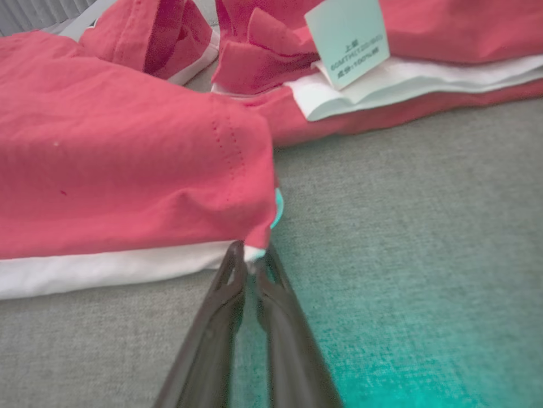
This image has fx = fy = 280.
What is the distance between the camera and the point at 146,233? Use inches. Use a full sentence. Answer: Along the camera's viewing axis, the point at 146,233 is 4.1 inches out.
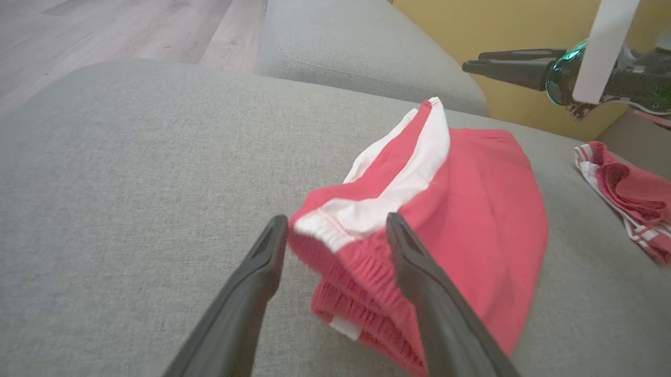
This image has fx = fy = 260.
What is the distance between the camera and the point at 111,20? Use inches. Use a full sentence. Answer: Along the camera's viewing axis, the point at 111,20 is 44.0 inches out.
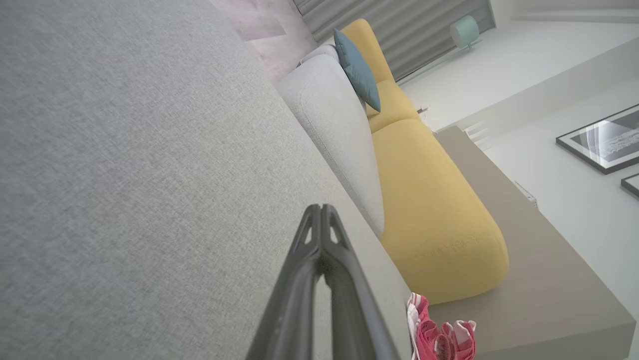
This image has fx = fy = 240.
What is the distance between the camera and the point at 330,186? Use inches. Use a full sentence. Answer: Along the camera's viewing axis, the point at 330,186 is 16.6 inches out.
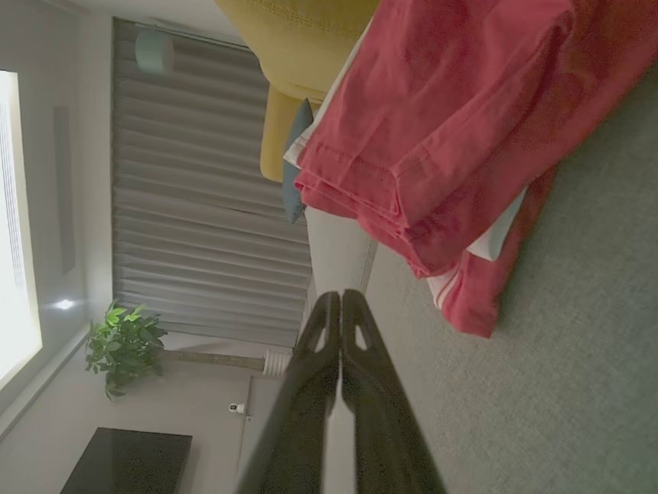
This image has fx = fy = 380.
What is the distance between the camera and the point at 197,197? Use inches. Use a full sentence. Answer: Along the camera's viewing axis, the point at 197,197 is 152.2 inches out.
